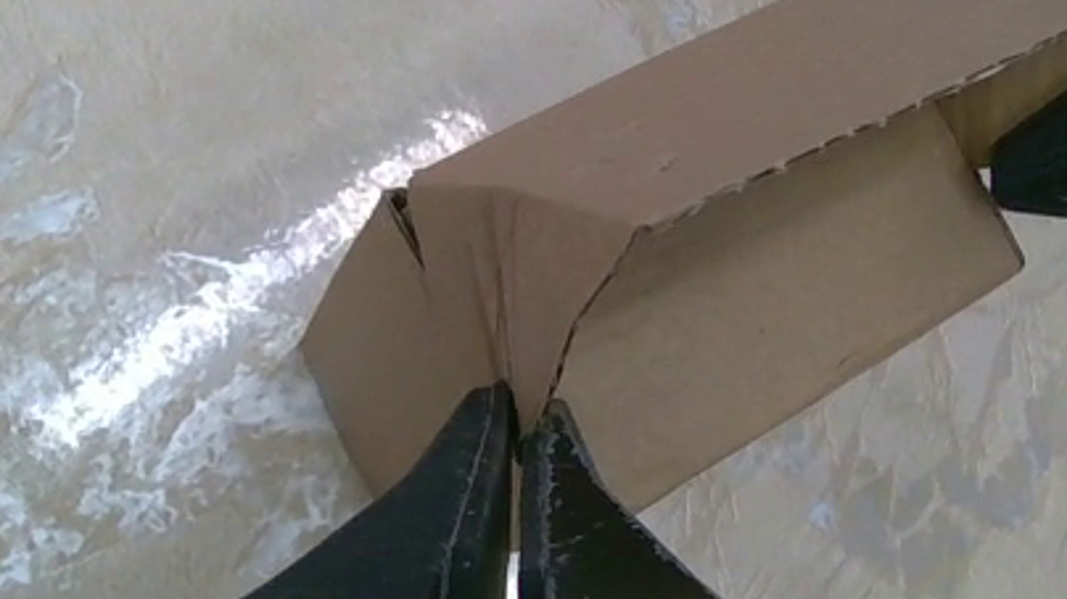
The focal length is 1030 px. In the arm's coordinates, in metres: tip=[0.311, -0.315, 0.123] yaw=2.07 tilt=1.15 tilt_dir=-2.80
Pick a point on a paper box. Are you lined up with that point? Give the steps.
Paper box: at (732, 225)
Spot straight below the gripper: (380, 470)
Gap right in the picture ≈ 0.040 m
Gap up in the picture ≈ 0.035 m
Picture right, in the arm's axes = (cos(yaw), sin(yaw)) = (cos(2.07), sin(2.07)) = (-0.479, 0.878)
Picture up, in the arm's axes = (-sin(yaw), cos(yaw)) = (-0.878, -0.479)
Move = gap right × picture right + gap up × picture up = 0.040 × (-0.479, 0.878) + 0.035 × (-0.878, -0.479) = (-0.050, 0.018) m
New position = tip + move = (0.311, -0.315) + (-0.050, 0.018) = (0.261, -0.297) m
Length of the move = √((-0.050)² + 0.018²) = 0.053 m
Lined up (within 0.02 m)? 0.053 ≥ 0.02, so no
